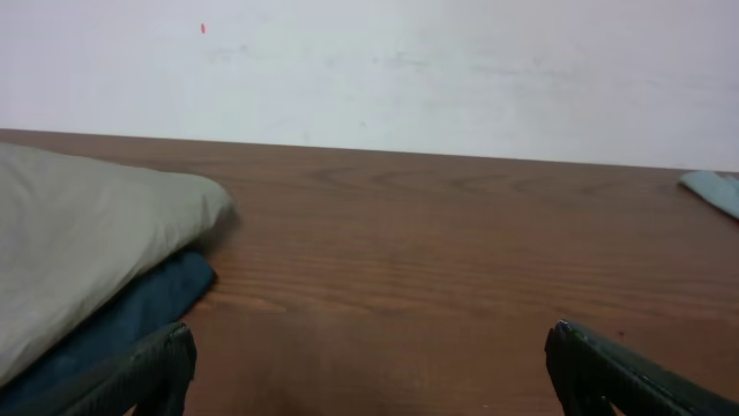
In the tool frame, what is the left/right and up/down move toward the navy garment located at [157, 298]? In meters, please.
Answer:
left 0.161 meters, then down 0.112 meters
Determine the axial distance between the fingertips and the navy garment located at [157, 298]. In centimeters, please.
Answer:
roughly 15.0 centimeters
